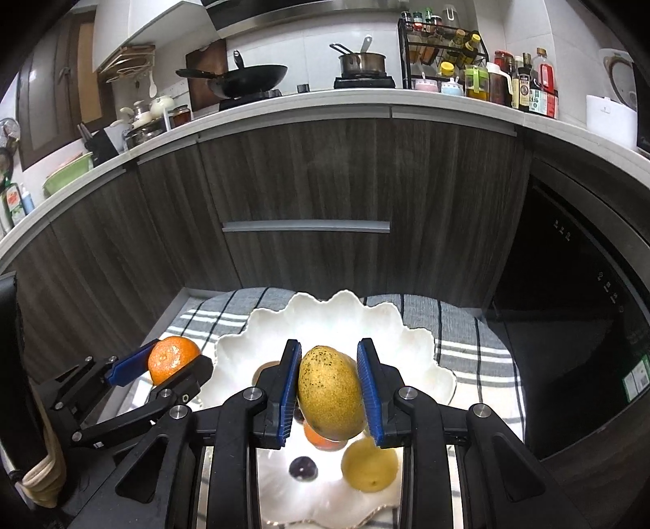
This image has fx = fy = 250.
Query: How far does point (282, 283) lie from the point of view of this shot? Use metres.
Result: Approximately 0.95 metres
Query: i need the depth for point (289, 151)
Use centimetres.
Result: Approximately 63 centimetres
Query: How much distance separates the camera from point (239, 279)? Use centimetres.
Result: Approximately 99 centimetres
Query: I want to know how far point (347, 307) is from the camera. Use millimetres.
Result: Approximately 328 millimetres
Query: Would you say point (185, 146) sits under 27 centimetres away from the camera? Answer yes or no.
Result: No
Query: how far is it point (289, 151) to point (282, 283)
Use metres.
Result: Approximately 0.50 metres
